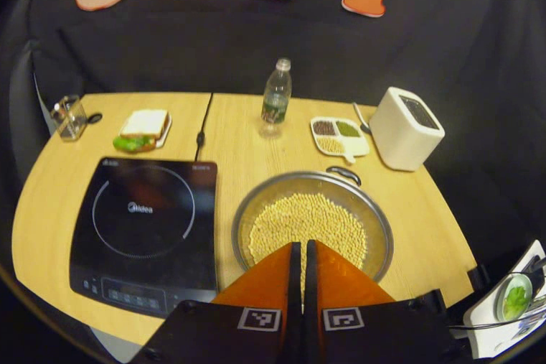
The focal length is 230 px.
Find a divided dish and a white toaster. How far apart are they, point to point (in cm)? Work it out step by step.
Divided dish: at (337, 136), depth ≈ 63.4 cm
White toaster: at (407, 127), depth ≈ 48.4 cm
Difference in the image plane ≈ 14.1 cm
Depth difference = 63.4 − 48.4 = 15.0 cm
Distance = √(difference in the image plane² + depth difference²) = √(14.1² + 15.0²) = 20.6 cm
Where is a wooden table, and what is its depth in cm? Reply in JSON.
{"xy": [429, 223], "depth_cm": 46.0}
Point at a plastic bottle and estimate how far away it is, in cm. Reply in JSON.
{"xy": [275, 98], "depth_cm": 51.3}
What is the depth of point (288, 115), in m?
0.70
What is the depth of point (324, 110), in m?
0.78
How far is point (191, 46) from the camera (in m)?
0.57
